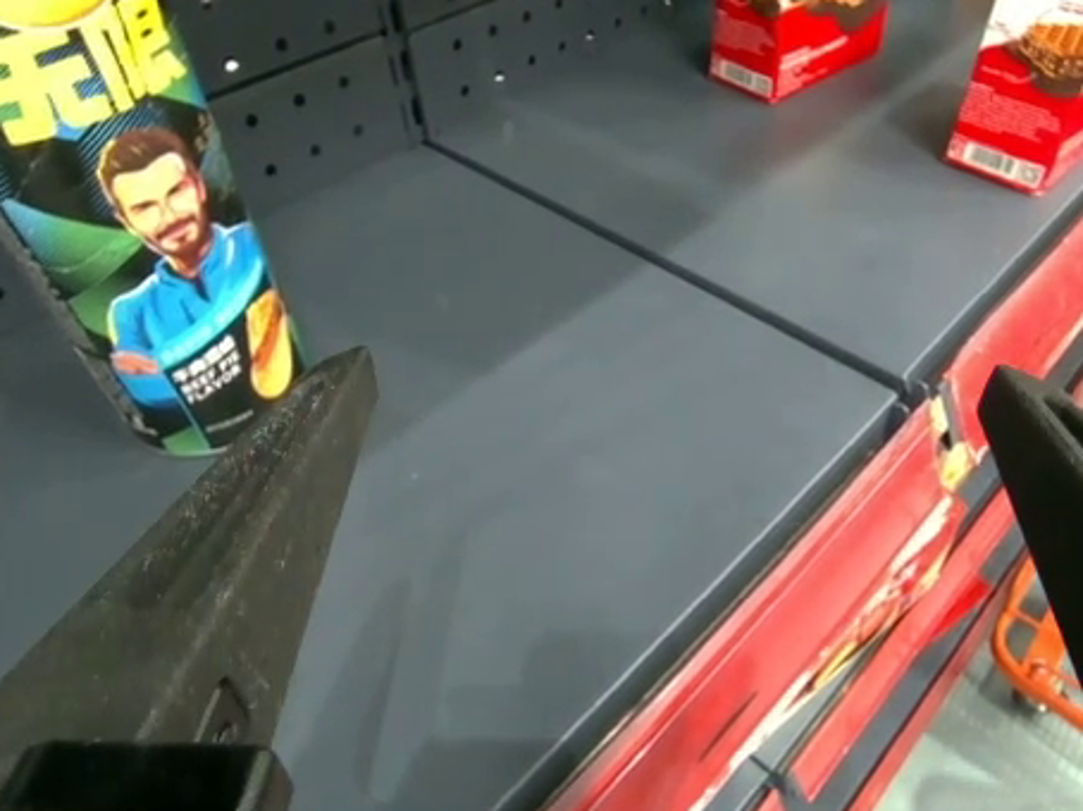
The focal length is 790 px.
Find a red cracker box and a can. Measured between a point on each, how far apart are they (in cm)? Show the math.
Red cracker box: pixel (797, 34), depth: about 44.3 cm
Can: pixel (46, 72), depth: about 19.1 cm
Gap across the image: about 27.9 cm
Depth gap = 44.3 - 19.1 = 25.2 cm
Straight-line distance = sqrt(gap across the image^2 + depth gap^2) = sqrt(27.9^2 + 25.2^2) = 37.6 cm
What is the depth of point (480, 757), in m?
0.212
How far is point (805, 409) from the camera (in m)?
0.290
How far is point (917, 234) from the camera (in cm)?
35.7
